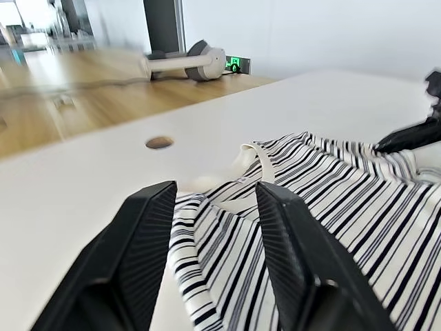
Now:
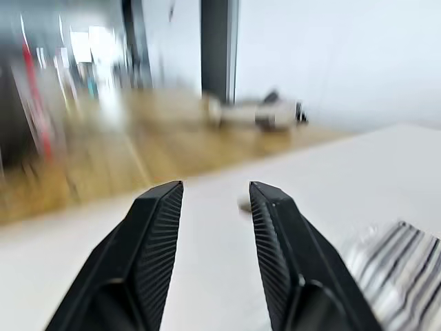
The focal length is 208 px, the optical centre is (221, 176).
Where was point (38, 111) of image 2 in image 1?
out of view
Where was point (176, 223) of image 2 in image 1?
on the gripper
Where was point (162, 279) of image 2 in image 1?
on the gripper
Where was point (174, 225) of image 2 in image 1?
on the gripper
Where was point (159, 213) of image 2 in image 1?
on the gripper
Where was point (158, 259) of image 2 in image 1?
on the gripper
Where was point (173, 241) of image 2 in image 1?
on the gripper
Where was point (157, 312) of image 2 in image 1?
on the gripper
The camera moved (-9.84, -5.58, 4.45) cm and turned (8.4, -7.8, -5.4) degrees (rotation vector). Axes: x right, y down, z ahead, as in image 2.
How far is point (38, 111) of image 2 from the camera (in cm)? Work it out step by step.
Match in image 1: out of view, so can't triangulate
Depth by eye: about 43.8 cm
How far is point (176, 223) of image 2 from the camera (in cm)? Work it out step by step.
Match in image 1: it moves with the camera, so can't triangulate
Depth by eye: about 8.7 cm
